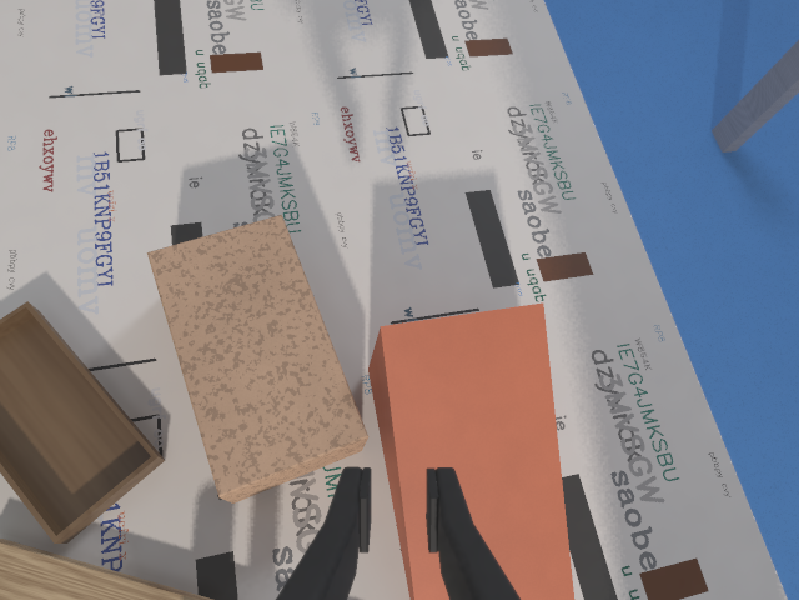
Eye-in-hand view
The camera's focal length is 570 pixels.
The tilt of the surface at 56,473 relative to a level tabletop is 0 degrees.
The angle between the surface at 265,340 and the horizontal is 0 degrees.
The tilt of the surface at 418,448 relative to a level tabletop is 25 degrees.
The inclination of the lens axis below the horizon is 66 degrees.
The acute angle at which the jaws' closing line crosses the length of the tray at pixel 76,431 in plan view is 45 degrees.
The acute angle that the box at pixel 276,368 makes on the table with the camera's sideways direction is 67 degrees.
